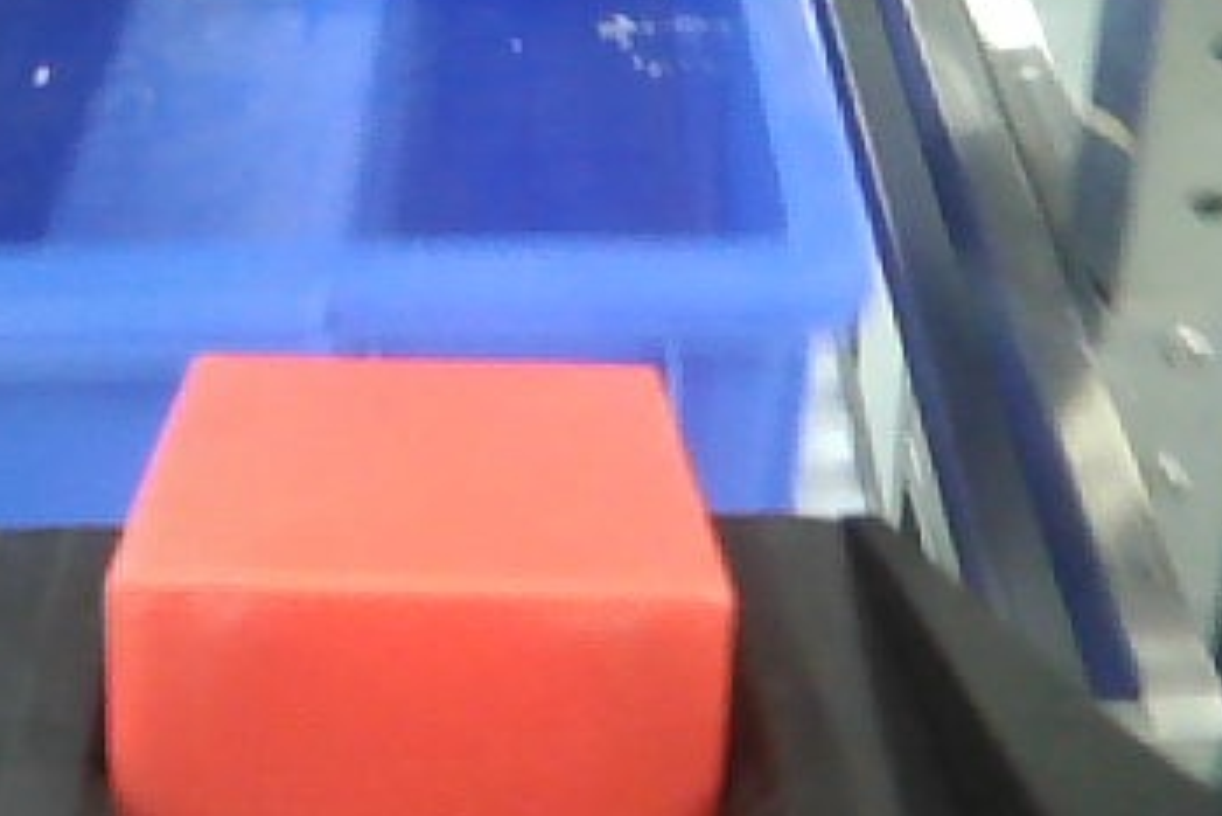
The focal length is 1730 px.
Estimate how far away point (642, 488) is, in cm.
10.1
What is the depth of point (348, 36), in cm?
75.6
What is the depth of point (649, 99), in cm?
70.3
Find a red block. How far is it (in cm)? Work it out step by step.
Pixel: (418, 705)
Edges: (106, 712), (730, 712)
Size in the image = 730 − 106 = 624 px
Physical size ≈ 3.3 cm
Depth = focal length × physical size / size in the image = 1730 × 3.3 / 624 = 9.1 cm
